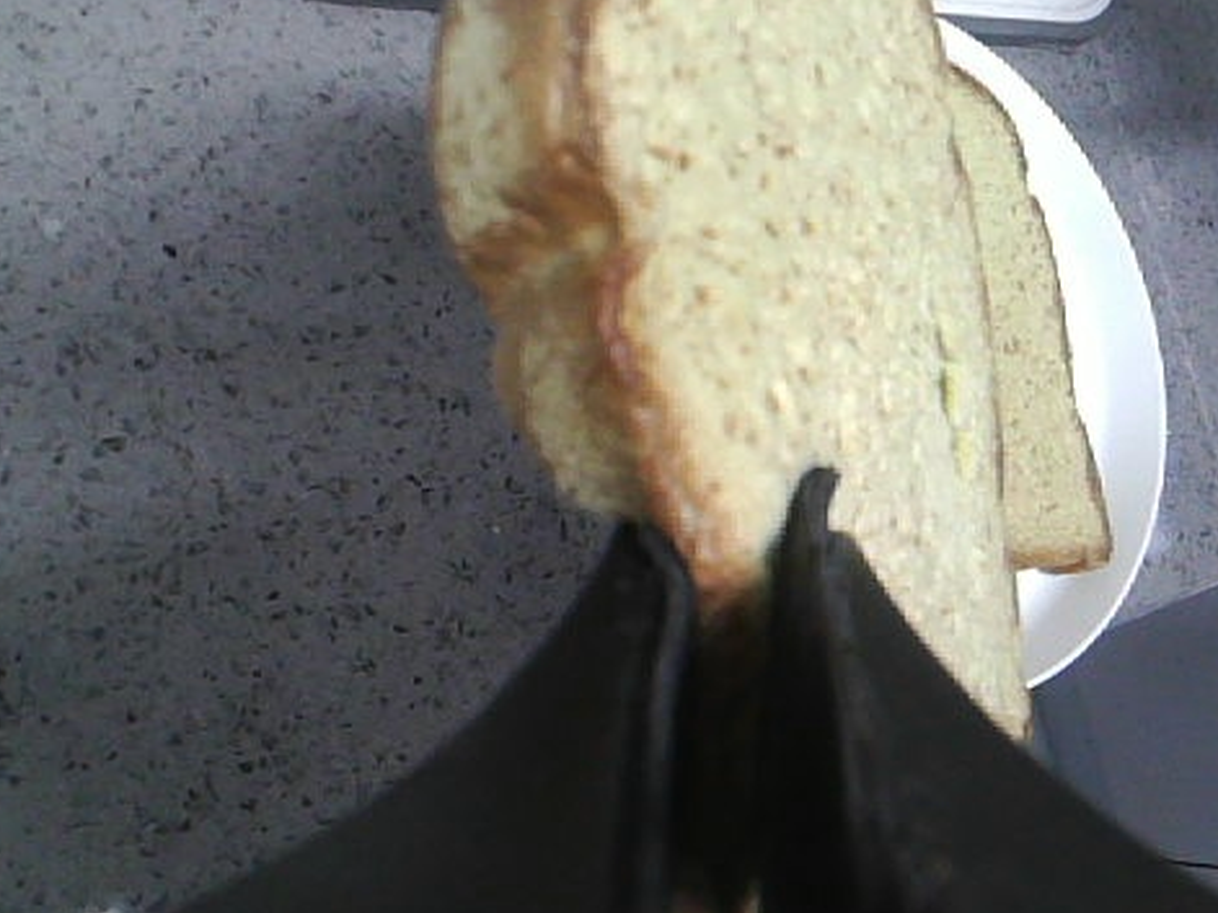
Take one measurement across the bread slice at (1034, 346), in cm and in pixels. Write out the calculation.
Actual size ≈ 12.9 cm
Opposite edges: (1005, 109), (1062, 571)
Size in the image = √((1062 - 1005)² + (571 - 109)²) = 466 px
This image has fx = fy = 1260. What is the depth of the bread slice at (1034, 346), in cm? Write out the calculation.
Distance from the camera = focal length × actual size / size in the image = 1260 × 12.9 / 466 = 34.9 cm
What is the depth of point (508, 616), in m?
0.260
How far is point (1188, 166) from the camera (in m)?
0.441
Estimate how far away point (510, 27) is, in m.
0.110
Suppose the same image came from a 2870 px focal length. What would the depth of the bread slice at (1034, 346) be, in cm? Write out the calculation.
Distance from the camera = focal length × actual size / size in the image = 2870 × 12.9 / 466 = 79.4 cm
